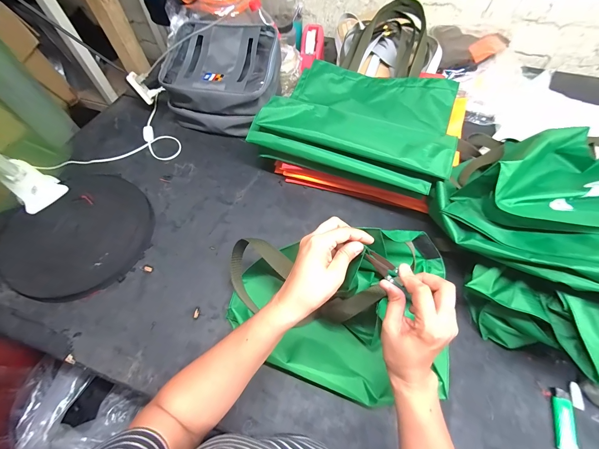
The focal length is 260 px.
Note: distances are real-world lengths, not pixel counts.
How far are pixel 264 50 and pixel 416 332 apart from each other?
0.69m

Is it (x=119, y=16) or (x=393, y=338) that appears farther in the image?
(x=119, y=16)

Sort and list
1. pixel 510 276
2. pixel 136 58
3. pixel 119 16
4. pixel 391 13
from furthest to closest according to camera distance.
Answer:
pixel 136 58
pixel 119 16
pixel 391 13
pixel 510 276

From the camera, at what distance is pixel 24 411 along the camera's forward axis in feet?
2.16

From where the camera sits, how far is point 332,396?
0.41 m

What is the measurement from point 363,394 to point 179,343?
312 millimetres

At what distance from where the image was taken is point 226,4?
66.7 cm

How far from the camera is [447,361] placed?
1.403 ft

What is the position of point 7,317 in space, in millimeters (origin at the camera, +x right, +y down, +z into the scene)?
(-533, 170, 472)

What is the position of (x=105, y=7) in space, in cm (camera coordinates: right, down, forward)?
(-62.2, -69.5, 82.9)

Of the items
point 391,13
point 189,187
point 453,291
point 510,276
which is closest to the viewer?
point 453,291

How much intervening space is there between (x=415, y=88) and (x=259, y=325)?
667 millimetres

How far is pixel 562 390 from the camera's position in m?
0.40

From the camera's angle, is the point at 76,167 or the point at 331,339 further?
the point at 76,167

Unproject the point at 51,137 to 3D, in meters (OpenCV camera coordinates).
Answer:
(-0.949, -0.332, 0.989)

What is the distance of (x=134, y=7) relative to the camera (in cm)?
121.8

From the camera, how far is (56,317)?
1.535 ft

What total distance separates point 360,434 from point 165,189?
0.62 metres

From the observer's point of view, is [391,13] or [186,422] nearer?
[186,422]

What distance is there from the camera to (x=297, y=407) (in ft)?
1.32

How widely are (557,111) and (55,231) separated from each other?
1239 mm

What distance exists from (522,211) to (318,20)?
3.377 ft

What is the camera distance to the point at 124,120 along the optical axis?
0.75m
